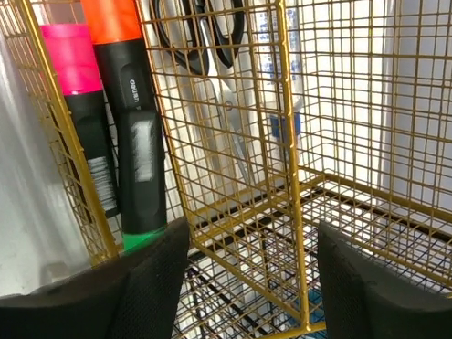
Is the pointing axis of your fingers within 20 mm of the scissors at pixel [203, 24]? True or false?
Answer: false
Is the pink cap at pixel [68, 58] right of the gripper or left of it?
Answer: Left, as far as I can tell.
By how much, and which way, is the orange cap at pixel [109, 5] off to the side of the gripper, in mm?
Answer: Just about 72 mm left.
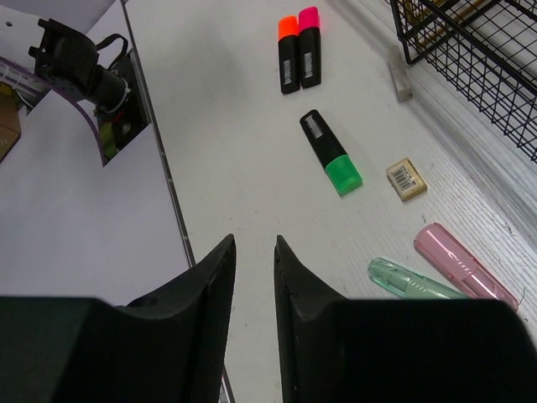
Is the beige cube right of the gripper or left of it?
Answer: Right, as far as I can tell.
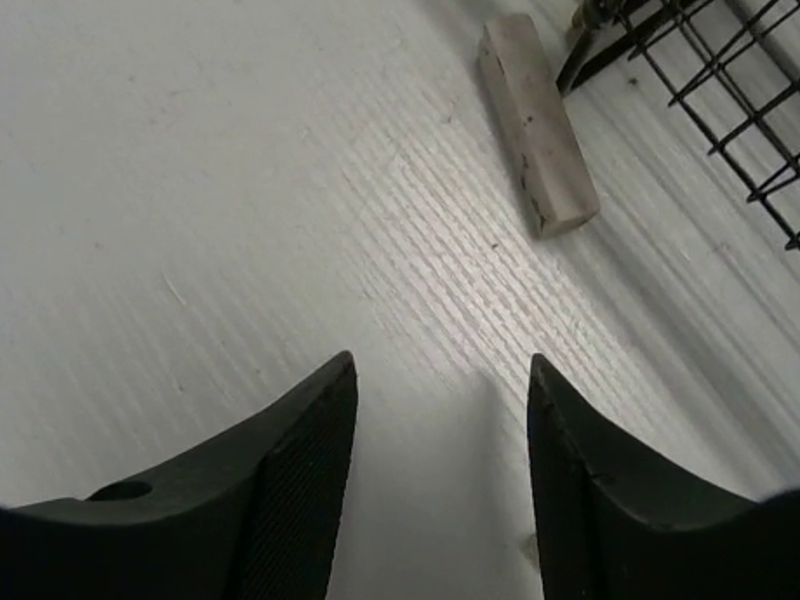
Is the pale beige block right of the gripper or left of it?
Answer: Right, as far as I can tell.
